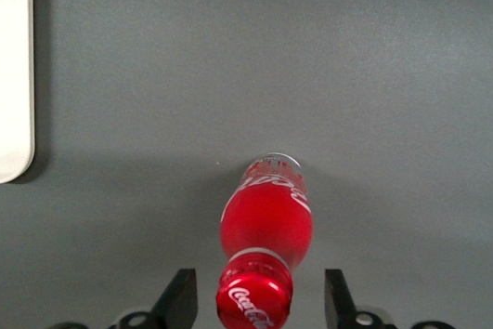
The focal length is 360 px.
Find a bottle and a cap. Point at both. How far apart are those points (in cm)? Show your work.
Bottle: at (266, 222), depth ≈ 17.0 cm
Cap: at (253, 296), depth ≈ 12.4 cm
Offset in the image plane ≈ 1.8 cm
Depth offset = 17.0 - 12.4 = 4.6 cm
Distance = √(offset in the image plane² + depth offset²) = √(1.8² + 4.6²) = 4.9 cm
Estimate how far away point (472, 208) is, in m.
0.309
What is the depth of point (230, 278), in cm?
12.7
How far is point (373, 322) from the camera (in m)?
0.101
